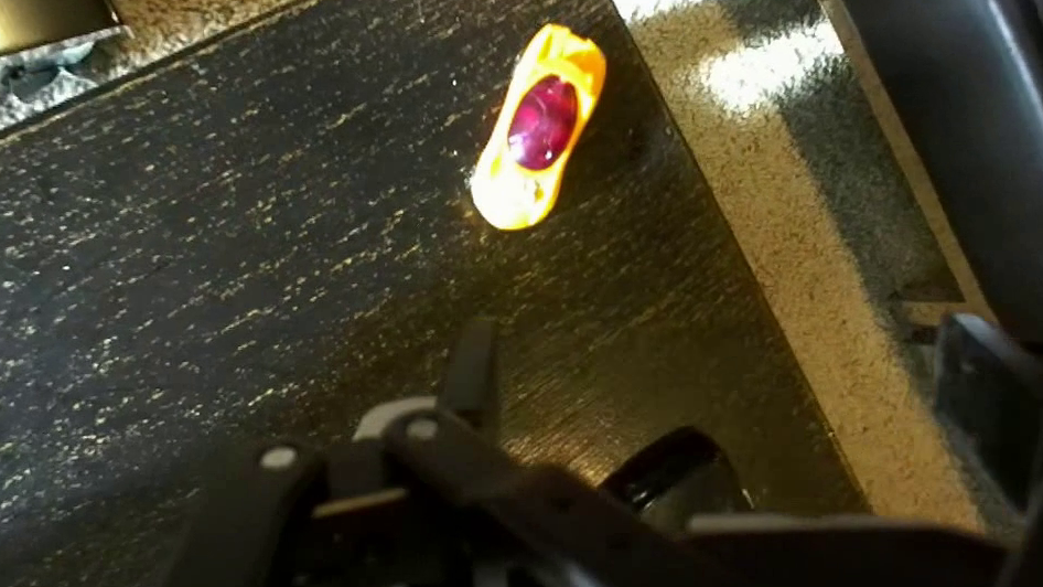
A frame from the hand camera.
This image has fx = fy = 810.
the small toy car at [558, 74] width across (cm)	2.9
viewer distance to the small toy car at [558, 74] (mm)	283
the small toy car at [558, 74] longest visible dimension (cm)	7.4
